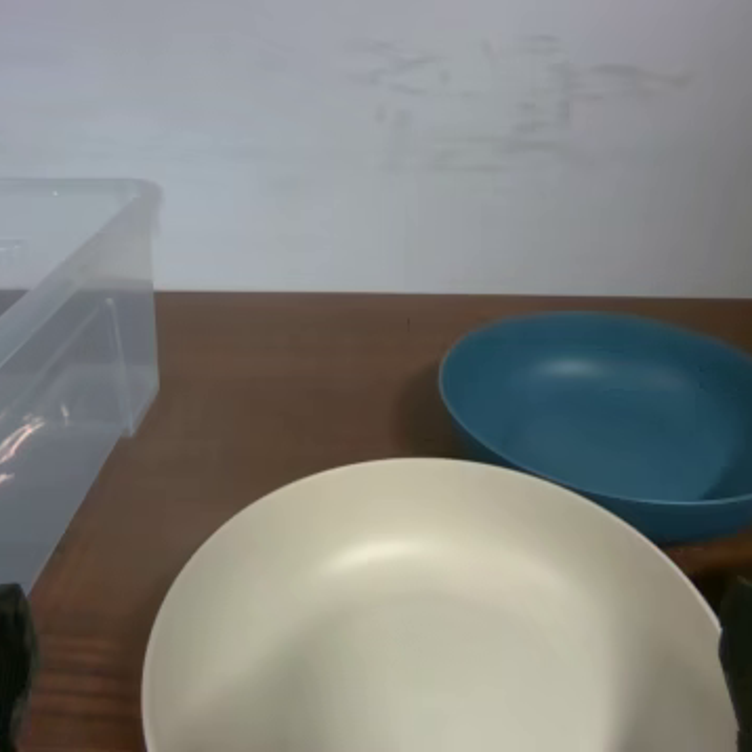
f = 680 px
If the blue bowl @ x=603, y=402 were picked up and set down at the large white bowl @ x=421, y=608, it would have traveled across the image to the left.
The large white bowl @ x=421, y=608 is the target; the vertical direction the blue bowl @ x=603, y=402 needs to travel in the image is down.
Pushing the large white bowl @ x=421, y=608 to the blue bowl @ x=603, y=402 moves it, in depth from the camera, farther
